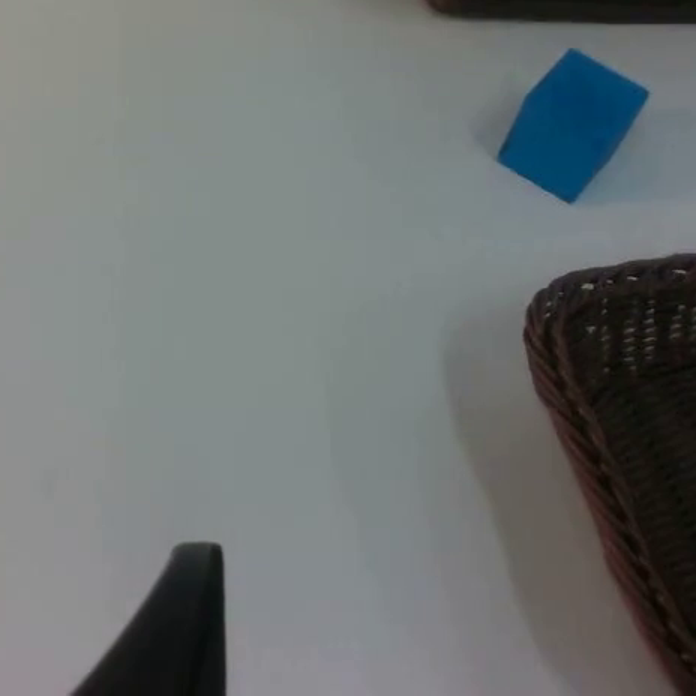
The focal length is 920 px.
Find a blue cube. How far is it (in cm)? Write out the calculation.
Pixel: (573, 119)
Opposite edges: (527, 98), (614, 151)
Span in the image = √((614 - 527)² + (151 - 98)²) = 102 px
Physical span ≈ 5.2 cm
Distance = focal length × physical span / span in the image = 920 × 5.2 / 102 = 46.9 cm
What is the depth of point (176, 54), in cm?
54.3
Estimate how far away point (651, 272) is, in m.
0.411
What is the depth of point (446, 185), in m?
0.508
